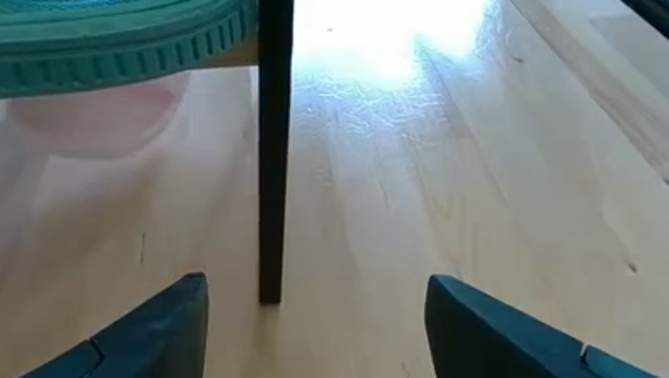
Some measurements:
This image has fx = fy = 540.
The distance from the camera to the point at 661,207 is 32.7 cm.
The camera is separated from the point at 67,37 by 11.6 cm.
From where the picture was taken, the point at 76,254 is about 29.0 cm away.
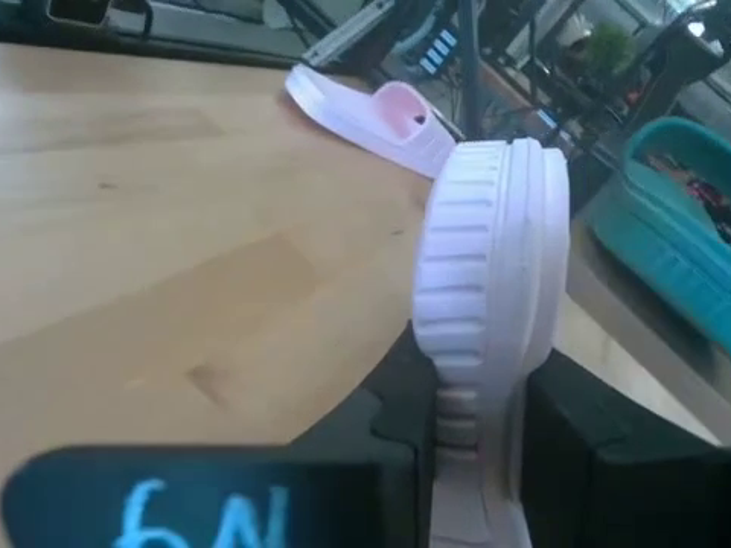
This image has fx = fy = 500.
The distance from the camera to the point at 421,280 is 9.0 cm.
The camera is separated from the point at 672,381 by 17.5 cm.
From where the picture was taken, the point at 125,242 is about 26.1 cm away.
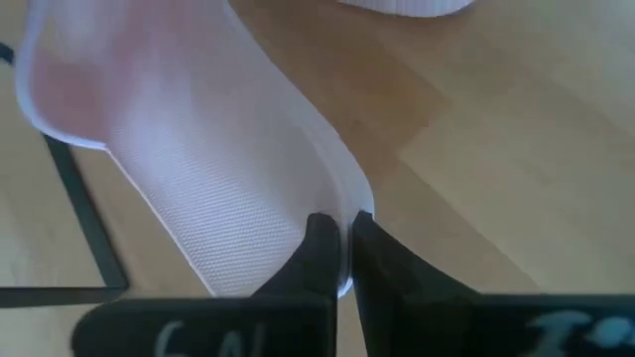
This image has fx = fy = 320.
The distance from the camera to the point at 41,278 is 17.4 cm.
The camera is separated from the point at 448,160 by 17.3 cm.
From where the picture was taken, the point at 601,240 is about 14.9 cm away.
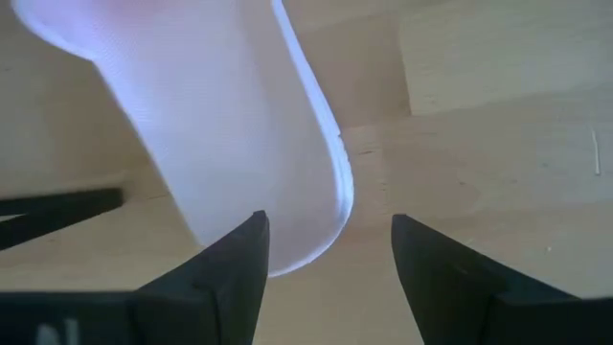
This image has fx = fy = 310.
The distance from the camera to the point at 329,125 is 14.9 cm.
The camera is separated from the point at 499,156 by 13.4 cm.
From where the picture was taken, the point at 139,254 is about 18.1 cm away.
